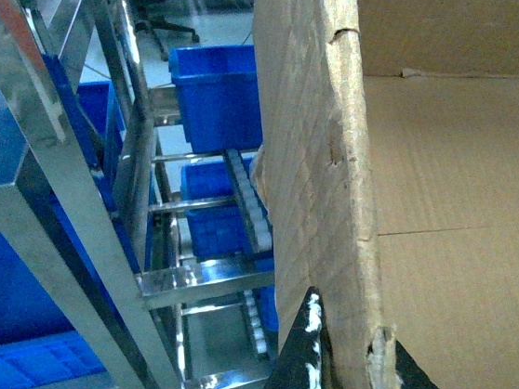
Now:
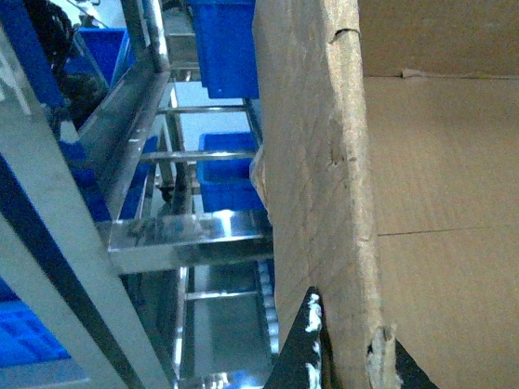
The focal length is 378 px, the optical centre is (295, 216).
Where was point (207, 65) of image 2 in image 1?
[190, 126]
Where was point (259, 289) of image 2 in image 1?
[243, 301]
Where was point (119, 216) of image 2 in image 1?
[144, 267]
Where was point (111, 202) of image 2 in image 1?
[137, 254]
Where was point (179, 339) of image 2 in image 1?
[180, 347]
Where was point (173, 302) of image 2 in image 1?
[172, 317]
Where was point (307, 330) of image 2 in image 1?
on the gripper
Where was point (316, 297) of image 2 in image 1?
on the gripper
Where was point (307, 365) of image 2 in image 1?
on the gripper
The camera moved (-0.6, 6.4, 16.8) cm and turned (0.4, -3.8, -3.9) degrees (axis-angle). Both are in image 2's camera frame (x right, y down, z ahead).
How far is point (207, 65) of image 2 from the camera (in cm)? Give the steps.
In image 1: (190, 126)
Lens distortion: small
With the camera's turn undone = (190, 126) rotated by (-0.4, 3.8, 3.9) degrees = (223, 124)
Disparity in y = 124 - 65 = 59 px
Pixels from centre = 124 - 216 = -92 px
Depth = (focal length · move down - pixels from centre · move ahead) / disparity = (378 · 6.4 - (-92) · 16.8) / 59 = (2419.2 - (-1545.6)) / 59 = 3964.8 / 59 = 67.2 cm
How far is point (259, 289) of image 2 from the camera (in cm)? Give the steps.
In image 1: (243, 301)
Lens distortion: small
With the camera's turn undone = (243, 301) rotated by (-0.4, 3.8, 3.9) degrees = (263, 300)
Disparity in y = 300 - 289 = 11 px
Pixels from centre = 300 - 216 = 84 px
Depth = (focal length · move down - pixels from centre · move ahead) / disparity = (378 · 6.4 - 84 · 16.8) / 11 = (2419.2 - 1411.2) / 11 = 1008 / 11 = 91.6 cm
